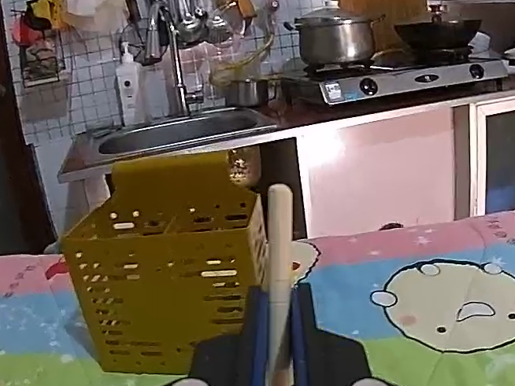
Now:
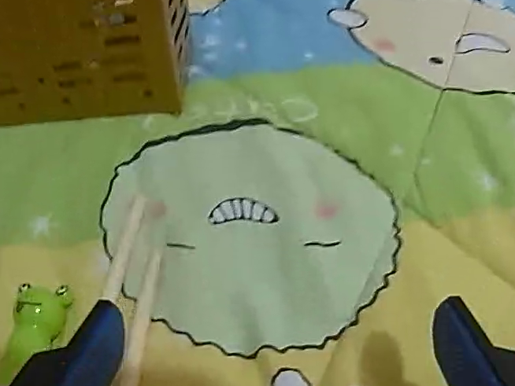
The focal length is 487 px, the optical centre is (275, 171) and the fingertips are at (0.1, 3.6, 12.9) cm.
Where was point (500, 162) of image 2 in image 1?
out of view
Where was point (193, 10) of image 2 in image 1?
[275, 289]
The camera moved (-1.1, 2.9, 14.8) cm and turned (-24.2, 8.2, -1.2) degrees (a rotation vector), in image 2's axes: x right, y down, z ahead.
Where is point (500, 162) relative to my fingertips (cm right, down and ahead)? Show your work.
In image 1: out of view, so can't triangulate
Depth by eye ≈ 19.7 cm
Right of the camera ≈ 9.8 cm
Down from the camera ≈ -0.4 cm
From the fingertips = (right, down, depth) - fingertips = (9.8, -0.4, 19.7) - (0.1, 3.6, 12.9) = (9.7, -4.0, 6.8) cm
Would the fingertips close on that exact spot? no
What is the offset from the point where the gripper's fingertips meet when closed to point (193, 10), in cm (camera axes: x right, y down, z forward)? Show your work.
In image 1: (275, 289)
Lens distortion: too large to triangulate
Depth by eye ≈ 33.0 cm
Right of the camera ≈ -5.9 cm
Down from the camera ≈ -11.5 cm
From the fingertips = (right, down, depth) - fingertips = (-5.9, -11.5, 33.0) - (0.1, 3.6, 12.9) = (-6.0, -15.1, 20.1) cm
Would the fingertips close on that exact spot? no
